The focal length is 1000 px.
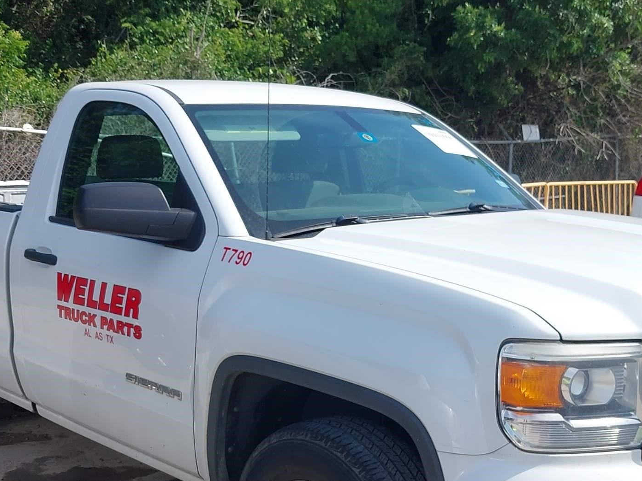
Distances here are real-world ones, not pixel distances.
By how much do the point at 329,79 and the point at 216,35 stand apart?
1.95 m

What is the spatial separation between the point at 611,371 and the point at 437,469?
56cm

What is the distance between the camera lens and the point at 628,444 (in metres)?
2.76

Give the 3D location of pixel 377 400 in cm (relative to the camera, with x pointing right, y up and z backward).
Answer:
(17, -48, -297)

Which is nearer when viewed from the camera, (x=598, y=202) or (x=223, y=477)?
(x=223, y=477)

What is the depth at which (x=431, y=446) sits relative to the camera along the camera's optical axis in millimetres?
2832

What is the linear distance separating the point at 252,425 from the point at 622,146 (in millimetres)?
14537

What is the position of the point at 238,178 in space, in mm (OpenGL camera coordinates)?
(-314, 236, -3884)

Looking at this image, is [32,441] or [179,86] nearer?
[179,86]

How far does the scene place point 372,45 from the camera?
15917 millimetres

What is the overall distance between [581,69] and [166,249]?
13230mm

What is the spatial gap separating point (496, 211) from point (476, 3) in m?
11.6

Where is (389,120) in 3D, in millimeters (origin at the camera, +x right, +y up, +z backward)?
(317, 553, -4685)

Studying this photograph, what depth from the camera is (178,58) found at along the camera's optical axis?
1444 cm

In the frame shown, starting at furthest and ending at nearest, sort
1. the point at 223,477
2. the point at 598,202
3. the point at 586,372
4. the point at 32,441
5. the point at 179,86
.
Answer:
the point at 598,202
the point at 32,441
the point at 179,86
the point at 223,477
the point at 586,372

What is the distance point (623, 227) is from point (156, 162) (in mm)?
1954

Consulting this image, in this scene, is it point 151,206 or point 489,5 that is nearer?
point 151,206

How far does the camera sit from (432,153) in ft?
15.0

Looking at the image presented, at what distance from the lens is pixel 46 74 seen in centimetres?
1619

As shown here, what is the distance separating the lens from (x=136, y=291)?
3.94m

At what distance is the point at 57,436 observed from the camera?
6114 millimetres

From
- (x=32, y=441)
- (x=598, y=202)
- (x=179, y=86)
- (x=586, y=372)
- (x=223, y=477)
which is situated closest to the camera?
(x=586, y=372)

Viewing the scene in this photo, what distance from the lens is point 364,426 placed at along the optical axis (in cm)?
314
